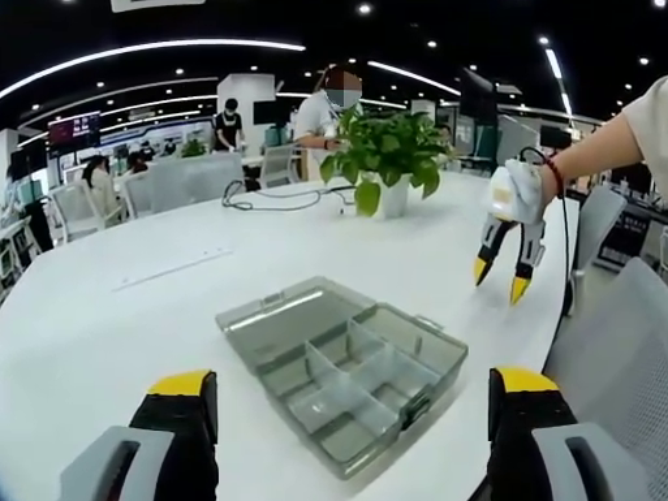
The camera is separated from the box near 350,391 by 19.8 centimetres.
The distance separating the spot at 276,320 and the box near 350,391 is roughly 13.6 centimetres.
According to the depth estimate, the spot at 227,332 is 28.0 centimetres from the camera.
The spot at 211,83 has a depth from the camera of 479.4 centimetres.
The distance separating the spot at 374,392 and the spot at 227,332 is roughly 16.9 centimetres.
